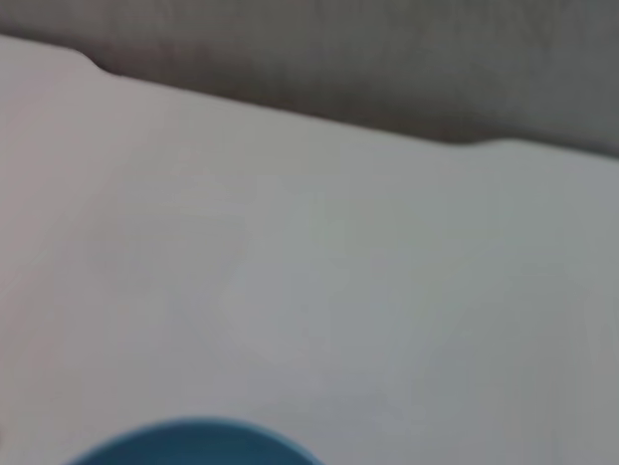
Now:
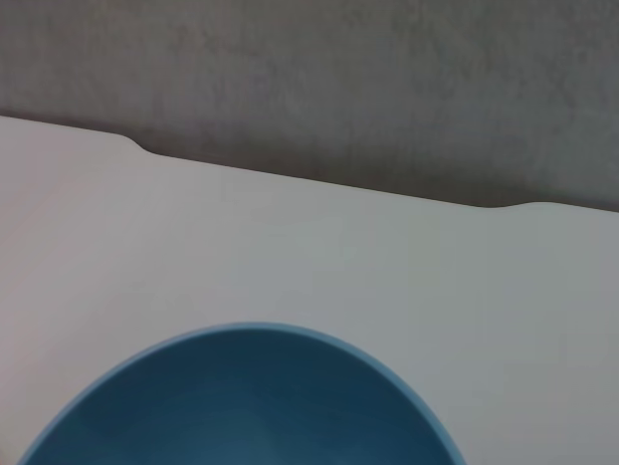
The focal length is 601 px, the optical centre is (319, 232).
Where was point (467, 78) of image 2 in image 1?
[443, 8]
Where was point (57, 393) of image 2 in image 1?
[23, 343]
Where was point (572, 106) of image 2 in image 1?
[549, 42]
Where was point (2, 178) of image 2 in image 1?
out of view
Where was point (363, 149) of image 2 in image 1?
[333, 77]
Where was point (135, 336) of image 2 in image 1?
[99, 281]
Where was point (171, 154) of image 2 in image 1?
[130, 71]
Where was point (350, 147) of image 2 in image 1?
[319, 74]
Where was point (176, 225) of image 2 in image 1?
[137, 158]
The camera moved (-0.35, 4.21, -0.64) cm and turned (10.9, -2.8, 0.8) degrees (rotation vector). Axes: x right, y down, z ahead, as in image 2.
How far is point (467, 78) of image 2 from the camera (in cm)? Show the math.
Same point in image 1: (443, 8)
Lens distortion: small
Without the rotation = (443, 8) rotated by (-10.9, 2.8, -0.8) degrees = (465, 128)
Parallax in y = 128 − 78 = 50 px
Pixels from centre = 128 − 232 = -104 px
Depth = (focal length × move down − pixels from centre × move ahead) ÷ parallax = (601 × 4.21 − (-104) × (-0.64)) ÷ 50 = (2530.21 − 66.56) ÷ 50 = 2463.65 ÷ 50 = 49.3 cm
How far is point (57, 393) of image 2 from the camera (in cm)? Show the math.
Same point in image 1: (23, 343)
Lens distortion: small
Without the rotation = (23, 343) rotated by (-10.9, 2.8, -0.8) degrees = (46, 467)
Parallax in y = 467 − 393 = 74 px
Pixels from centre = 467 − 232 = 235 px
Depth = (focal length × move down − pixels from centre × move ahead) ÷ parallax = (601 × 4.21 − 235 × (-0.64)) ÷ 74 = (2530.21 − (-150.4)) ÷ 74 = 2680.61 ÷ 74 = 36.2 cm
